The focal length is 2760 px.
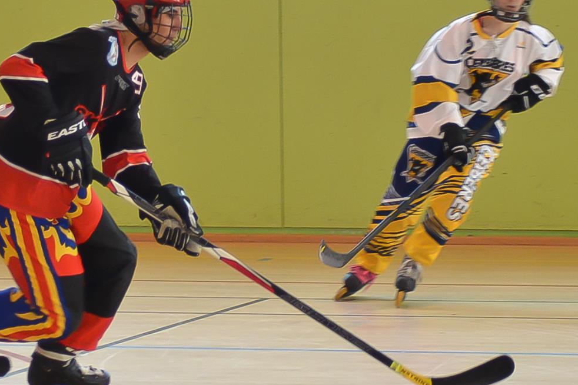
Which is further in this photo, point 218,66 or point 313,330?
point 218,66

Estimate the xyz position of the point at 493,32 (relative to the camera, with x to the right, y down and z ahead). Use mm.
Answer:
(868, -678, 11738)

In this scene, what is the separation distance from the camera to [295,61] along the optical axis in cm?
1645

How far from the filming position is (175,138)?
55.0 feet

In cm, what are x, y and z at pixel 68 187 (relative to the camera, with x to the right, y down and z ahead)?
(-56, -1, 705)

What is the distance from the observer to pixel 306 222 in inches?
652

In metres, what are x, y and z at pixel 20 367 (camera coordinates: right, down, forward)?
(-0.86, 0.56, 8.79)

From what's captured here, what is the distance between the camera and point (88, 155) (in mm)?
6909

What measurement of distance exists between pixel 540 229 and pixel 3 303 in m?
9.19

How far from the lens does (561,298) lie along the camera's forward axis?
11.8 meters

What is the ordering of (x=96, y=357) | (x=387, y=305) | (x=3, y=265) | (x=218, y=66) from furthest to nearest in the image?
(x=218, y=66), (x=3, y=265), (x=387, y=305), (x=96, y=357)

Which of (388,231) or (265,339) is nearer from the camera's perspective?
(265,339)

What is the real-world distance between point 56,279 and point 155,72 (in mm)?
9735

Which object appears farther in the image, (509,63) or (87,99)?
(509,63)

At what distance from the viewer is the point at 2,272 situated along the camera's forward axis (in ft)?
44.3

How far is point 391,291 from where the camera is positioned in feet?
41.2

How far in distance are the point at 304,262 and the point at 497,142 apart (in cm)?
277

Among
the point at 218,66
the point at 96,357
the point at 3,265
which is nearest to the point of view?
the point at 96,357

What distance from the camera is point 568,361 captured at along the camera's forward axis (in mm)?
8823

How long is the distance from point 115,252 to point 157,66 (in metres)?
9.39

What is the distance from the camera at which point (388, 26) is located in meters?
16.2

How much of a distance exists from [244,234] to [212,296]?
4.58 meters

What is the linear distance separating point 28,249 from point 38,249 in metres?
0.03
